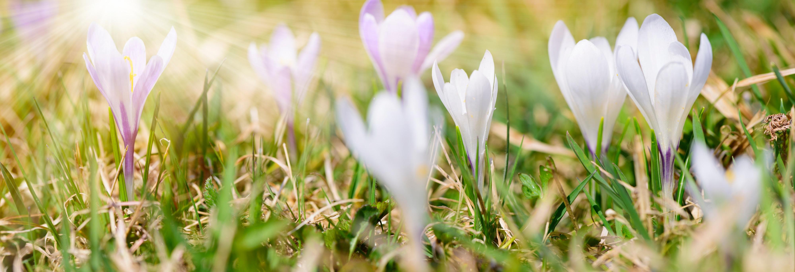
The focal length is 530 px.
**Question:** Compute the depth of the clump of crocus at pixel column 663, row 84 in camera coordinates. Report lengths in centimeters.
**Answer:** I'd estimate 18.2cm.

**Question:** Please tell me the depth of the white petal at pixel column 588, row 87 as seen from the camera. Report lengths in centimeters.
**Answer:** The camera is 20.5cm from the white petal at pixel column 588, row 87.

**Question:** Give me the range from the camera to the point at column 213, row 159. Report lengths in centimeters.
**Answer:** Depth: 26.9cm.

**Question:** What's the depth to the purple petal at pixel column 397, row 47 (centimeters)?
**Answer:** Looks like 23.5cm.

